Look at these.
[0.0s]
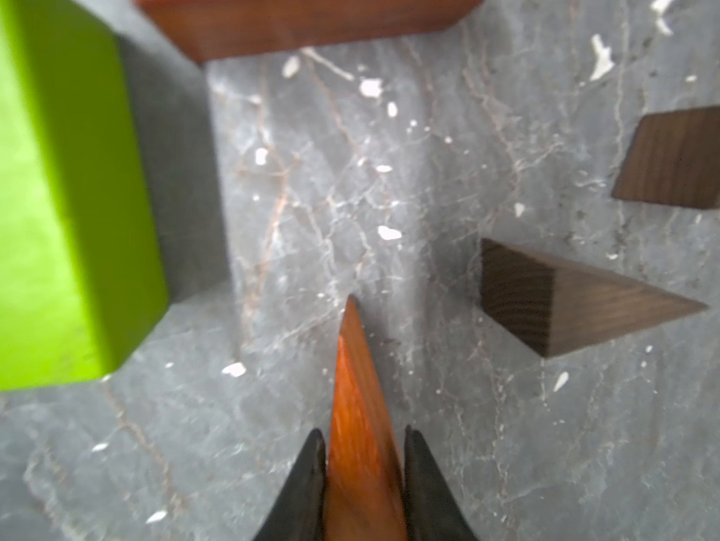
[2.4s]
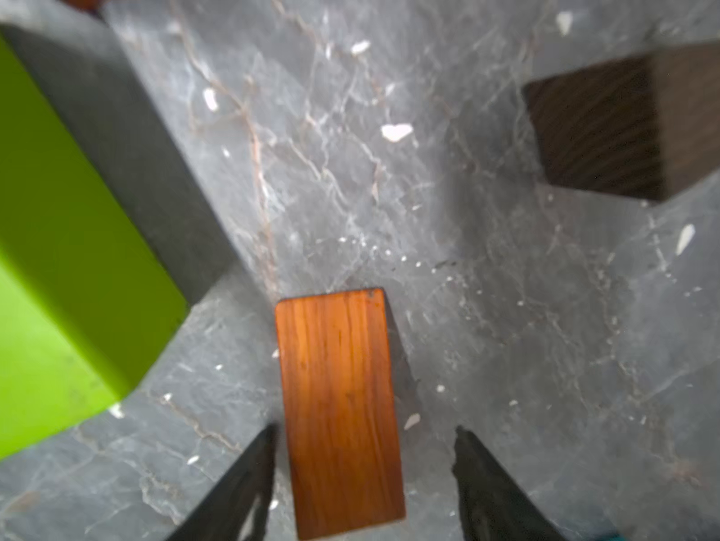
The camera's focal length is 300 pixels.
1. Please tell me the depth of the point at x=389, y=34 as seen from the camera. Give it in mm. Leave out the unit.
63
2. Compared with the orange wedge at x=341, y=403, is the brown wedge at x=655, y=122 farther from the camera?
no
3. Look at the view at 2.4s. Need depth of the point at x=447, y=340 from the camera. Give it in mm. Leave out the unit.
92
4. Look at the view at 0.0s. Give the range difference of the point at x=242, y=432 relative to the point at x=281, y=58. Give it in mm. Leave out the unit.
28
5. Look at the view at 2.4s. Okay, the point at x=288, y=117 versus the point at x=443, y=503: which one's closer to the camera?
point at x=288, y=117
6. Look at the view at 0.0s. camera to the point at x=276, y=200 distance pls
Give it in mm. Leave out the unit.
80
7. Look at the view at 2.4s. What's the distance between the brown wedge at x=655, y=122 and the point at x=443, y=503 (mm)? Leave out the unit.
131
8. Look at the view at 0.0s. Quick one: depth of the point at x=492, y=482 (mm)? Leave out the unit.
135
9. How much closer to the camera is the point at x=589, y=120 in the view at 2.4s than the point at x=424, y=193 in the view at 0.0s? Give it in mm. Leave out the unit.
29
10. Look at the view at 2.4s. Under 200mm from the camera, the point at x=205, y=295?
yes
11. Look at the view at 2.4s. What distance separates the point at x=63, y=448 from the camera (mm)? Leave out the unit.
85
